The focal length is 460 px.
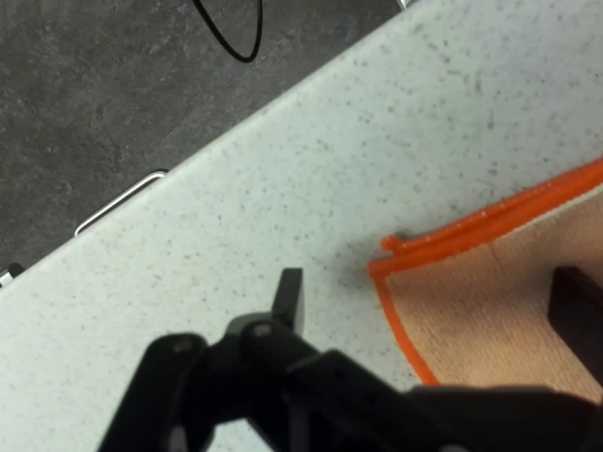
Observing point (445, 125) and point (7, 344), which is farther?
point (7, 344)

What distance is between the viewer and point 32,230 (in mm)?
1508

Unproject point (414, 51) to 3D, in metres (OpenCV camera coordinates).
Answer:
(0.036, -0.055, 0.143)

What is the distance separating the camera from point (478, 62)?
0.455 feet

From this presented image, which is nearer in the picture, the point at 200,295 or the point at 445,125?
the point at 445,125

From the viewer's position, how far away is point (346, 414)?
82 millimetres

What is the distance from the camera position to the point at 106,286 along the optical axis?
220mm

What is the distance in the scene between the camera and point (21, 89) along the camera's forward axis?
1329 mm

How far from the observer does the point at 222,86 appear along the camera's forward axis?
114.4 cm

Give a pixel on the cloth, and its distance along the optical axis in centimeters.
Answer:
[477,307], 16.3 centimeters

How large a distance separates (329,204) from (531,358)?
0.094m

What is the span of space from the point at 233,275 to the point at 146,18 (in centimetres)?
113.6

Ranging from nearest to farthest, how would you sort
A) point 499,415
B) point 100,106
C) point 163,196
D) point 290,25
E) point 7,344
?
point 499,415
point 163,196
point 7,344
point 290,25
point 100,106

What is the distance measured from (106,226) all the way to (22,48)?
1.341m

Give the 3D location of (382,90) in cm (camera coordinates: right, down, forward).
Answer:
(2.7, -4.5, 15.0)

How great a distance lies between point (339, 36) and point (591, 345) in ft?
3.259

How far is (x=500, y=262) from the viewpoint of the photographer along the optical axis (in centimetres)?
15.5

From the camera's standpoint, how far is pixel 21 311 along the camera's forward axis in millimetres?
244
